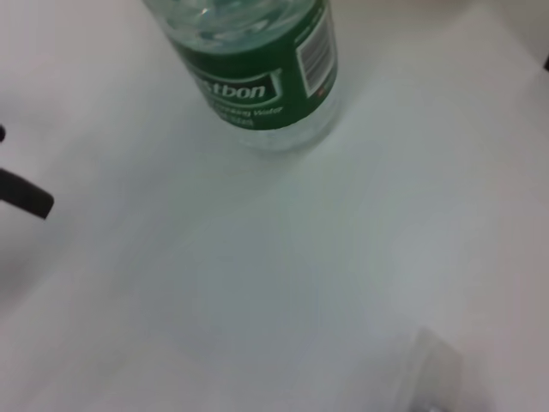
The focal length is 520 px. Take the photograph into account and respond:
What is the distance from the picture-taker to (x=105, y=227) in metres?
0.245

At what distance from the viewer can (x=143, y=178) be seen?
0.250 meters

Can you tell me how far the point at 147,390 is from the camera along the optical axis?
0.710 feet

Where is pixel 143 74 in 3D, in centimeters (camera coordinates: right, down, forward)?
(-7.1, -6.9, 27.1)

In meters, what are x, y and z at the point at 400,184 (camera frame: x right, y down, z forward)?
(0.052, -0.010, 0.226)

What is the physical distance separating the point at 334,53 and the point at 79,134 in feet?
0.458

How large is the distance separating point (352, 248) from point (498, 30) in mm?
124

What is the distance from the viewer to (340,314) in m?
0.213

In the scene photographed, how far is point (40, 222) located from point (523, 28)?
244 mm

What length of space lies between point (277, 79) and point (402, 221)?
8.3 centimetres

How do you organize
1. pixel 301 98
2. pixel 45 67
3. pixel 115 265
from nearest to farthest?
pixel 301 98, pixel 115 265, pixel 45 67

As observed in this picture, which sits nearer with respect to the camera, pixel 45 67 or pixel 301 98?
pixel 301 98

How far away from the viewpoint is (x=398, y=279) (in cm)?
21.3

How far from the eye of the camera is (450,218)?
21.8cm

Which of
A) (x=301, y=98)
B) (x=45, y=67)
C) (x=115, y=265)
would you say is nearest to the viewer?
(x=301, y=98)

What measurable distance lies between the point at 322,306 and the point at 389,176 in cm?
6.4

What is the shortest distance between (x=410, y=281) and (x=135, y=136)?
0.149 m

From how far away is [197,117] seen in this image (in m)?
0.256

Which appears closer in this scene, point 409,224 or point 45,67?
point 409,224

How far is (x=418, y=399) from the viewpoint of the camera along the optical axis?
19.4cm

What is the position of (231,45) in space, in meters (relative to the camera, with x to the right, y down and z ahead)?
(-0.016, -0.051, 0.165)

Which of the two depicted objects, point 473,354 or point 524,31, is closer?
point 473,354

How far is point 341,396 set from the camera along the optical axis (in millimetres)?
203
